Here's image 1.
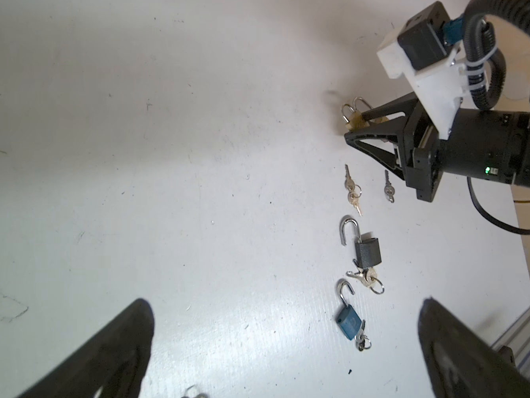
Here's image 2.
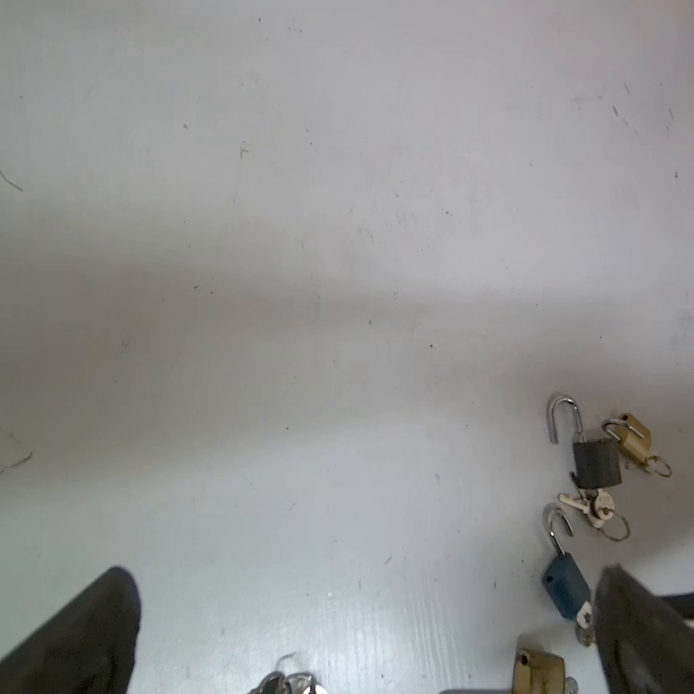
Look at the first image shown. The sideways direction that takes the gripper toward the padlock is right.
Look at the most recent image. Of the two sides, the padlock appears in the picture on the right.
